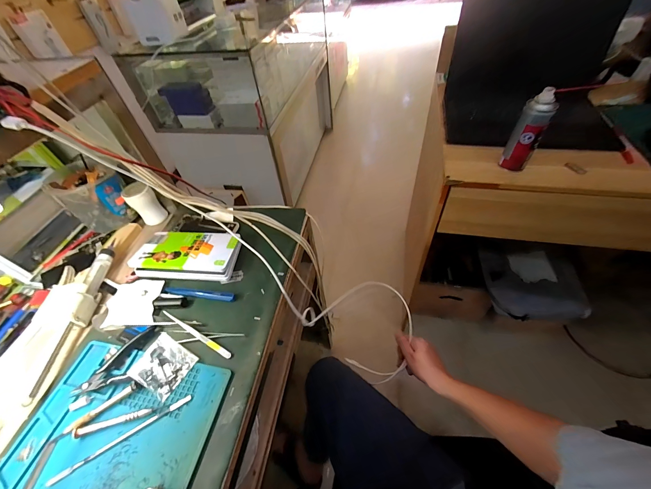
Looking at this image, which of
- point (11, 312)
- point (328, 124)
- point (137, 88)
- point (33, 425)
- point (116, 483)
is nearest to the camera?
point (116, 483)

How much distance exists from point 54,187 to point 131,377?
0.414m

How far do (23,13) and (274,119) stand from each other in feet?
3.463

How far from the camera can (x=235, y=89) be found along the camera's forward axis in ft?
3.571

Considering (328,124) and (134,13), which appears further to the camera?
(328,124)

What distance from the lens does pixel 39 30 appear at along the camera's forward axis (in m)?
1.128

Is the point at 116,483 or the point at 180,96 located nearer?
the point at 116,483

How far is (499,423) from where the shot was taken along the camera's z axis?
1.378ft

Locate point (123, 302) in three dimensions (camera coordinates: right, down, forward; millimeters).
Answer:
(-348, 101, 474)

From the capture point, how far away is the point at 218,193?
4.641 feet

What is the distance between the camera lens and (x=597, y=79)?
790mm

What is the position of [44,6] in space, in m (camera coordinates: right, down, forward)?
(-1.217, -1.031, 1.191)

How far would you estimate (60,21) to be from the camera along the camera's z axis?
1265 millimetres

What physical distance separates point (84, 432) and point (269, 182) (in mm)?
1128

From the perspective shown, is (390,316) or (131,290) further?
(390,316)

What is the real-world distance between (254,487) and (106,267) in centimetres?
45.8

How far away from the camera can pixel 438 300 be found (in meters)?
1.088

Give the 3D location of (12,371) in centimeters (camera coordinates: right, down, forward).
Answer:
(-48.4, 19.6, 42.5)

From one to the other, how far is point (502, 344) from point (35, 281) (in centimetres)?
159.7

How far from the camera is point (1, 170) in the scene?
536 millimetres

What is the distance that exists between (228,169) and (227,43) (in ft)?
1.790

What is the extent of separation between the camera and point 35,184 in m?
0.520

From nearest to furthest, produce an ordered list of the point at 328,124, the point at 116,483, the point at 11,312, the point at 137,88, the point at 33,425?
the point at 116,483
the point at 33,425
the point at 11,312
the point at 137,88
the point at 328,124
